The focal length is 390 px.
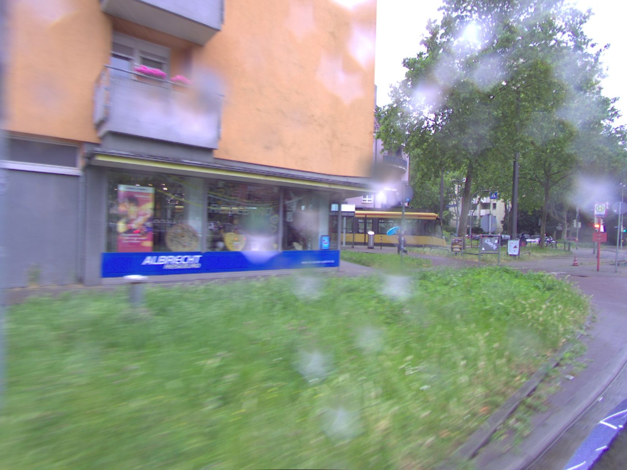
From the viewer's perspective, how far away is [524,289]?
802cm

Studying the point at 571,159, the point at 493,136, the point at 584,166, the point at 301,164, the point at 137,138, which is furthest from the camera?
the point at 584,166

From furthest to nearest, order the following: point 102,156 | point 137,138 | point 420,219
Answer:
point 420,219 > point 137,138 > point 102,156

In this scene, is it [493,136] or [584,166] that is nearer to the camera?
[493,136]

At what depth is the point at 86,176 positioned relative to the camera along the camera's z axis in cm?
835

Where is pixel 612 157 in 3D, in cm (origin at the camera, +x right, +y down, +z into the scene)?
(2291, -571, 3062)

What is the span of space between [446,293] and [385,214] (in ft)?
79.3

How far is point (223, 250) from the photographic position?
12.1m

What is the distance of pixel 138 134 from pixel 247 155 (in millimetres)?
3361

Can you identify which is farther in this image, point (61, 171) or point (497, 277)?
point (497, 277)

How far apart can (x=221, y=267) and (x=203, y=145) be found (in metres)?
3.12

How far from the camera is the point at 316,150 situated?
1253 centimetres

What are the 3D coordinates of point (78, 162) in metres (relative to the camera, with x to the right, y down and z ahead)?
(-5.33, -1.58, 8.62)

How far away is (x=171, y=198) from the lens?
373 inches

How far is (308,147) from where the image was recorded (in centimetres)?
1230

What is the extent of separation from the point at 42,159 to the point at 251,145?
5038mm

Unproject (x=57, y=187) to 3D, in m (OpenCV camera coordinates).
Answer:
(-5.49, -0.98, 8.13)

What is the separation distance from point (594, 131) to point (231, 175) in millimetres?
39897

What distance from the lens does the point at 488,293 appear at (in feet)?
25.1

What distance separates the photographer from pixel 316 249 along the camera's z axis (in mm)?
13037

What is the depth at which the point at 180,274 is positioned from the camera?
31.6 feet

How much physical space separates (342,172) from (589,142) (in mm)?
31346

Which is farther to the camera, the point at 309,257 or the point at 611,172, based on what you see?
the point at 611,172
